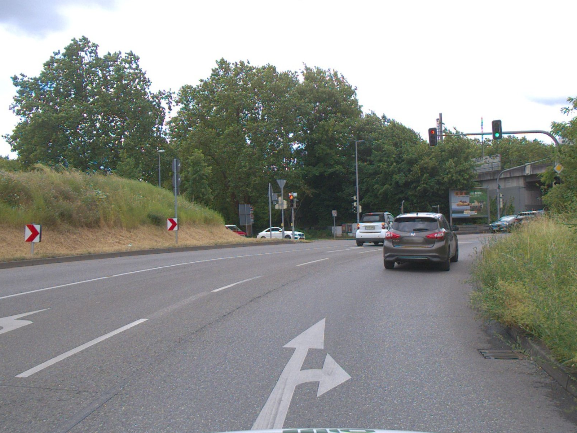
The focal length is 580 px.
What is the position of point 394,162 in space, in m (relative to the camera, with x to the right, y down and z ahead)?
(11.15, -5.44, 61.10)

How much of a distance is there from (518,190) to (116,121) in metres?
41.0

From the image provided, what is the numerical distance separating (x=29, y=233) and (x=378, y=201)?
48416 millimetres

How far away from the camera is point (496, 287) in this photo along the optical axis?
7502mm

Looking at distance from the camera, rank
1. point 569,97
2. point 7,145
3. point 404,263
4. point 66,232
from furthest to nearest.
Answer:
point 7,145 → point 569,97 → point 66,232 → point 404,263

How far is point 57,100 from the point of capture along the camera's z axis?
5254 centimetres

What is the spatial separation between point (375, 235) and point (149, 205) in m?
11.5

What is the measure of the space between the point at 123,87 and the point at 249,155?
1490cm

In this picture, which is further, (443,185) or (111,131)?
(443,185)

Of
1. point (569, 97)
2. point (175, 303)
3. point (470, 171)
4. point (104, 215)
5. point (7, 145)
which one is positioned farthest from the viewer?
point (470, 171)

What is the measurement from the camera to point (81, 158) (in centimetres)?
5571

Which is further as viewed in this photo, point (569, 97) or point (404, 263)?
point (569, 97)

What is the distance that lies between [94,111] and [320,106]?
2883cm

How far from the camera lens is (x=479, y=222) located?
57969mm

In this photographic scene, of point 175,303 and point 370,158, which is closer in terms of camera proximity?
point 175,303

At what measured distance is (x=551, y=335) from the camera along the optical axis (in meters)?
5.52

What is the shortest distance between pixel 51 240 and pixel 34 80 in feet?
107

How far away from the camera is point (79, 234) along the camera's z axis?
22.6 metres

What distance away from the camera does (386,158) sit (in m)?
61.3

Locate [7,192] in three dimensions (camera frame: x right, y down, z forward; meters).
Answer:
(-10.45, -0.85, 21.79)

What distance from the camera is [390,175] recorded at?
199 feet

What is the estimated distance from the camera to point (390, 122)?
224 feet

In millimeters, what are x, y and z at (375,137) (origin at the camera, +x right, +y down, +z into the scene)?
(9435, -8155, 63018)
